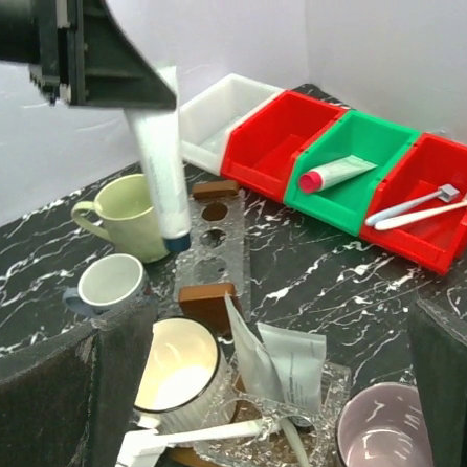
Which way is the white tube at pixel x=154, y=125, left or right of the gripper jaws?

Left.

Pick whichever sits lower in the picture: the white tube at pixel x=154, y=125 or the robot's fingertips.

The robot's fingertips.

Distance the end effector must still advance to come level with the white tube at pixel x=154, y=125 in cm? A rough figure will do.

About 24 centimetres.

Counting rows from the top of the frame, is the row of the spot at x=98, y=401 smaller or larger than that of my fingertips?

Larger.

